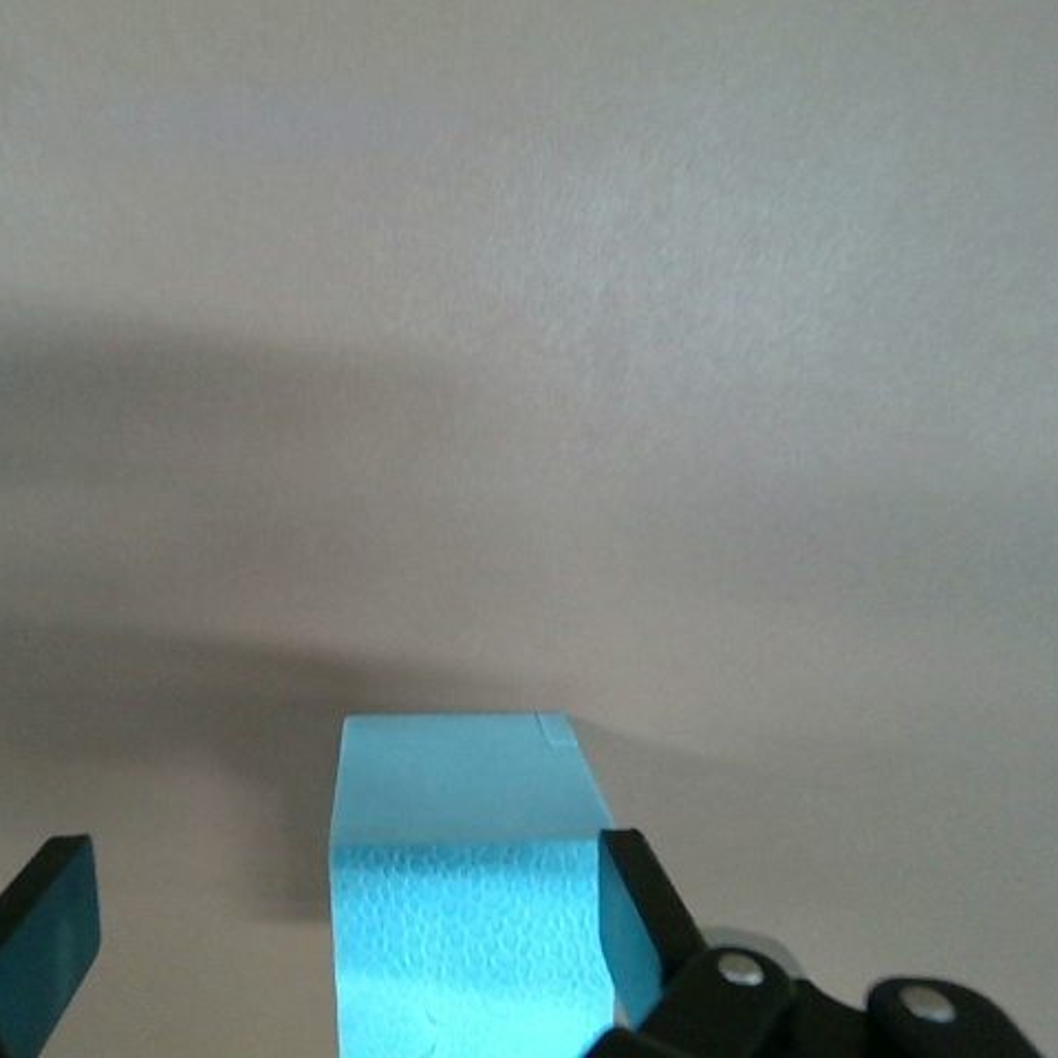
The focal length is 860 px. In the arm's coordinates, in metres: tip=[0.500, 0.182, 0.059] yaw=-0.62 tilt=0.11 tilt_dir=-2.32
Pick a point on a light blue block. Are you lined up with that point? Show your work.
Light blue block: pixel (463, 884)
Where the gripper would land: (350, 840)
Error right in the image ≈ 0.022 m
Error up in the image ≈ -0.005 m
Image right, in the arm's axes = (cos(yaw), sin(yaw)) = (cos(-0.62), sin(-0.62)) = (0.814, -0.581)
Image up, in the arm's axes = (-sin(yaw), cos(yaw)) = (0.581, 0.814)
Move = error right · image right + error up · image up = 0.022 · (0.814, -0.581) + (-0.005) · (0.581, 0.814) = (0.015, -0.017) m
Target = tip + move = (0.500, 0.182) + (0.015, -0.017) = (0.515, 0.165) m
Distance to move = √(0.015² + (-0.017)²) = 0.023 m
Lined up (within 0.02 m)? 0.023 ≥ 0.02, so no
